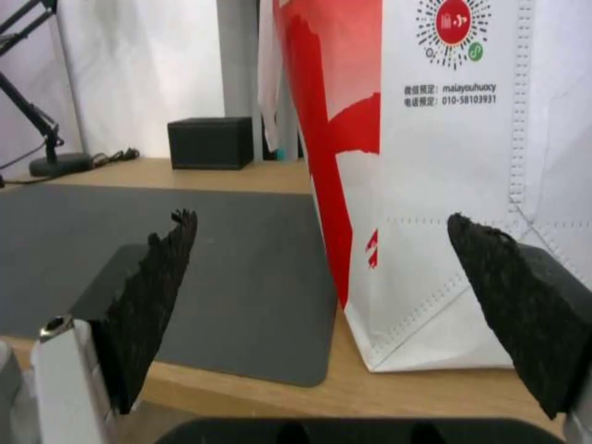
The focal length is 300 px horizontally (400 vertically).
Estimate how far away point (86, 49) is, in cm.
94.5
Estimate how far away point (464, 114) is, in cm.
21.2
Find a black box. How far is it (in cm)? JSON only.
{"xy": [213, 142], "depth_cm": 78.8}
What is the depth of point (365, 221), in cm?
23.9
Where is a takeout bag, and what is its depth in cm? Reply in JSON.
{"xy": [441, 108], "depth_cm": 21.3}
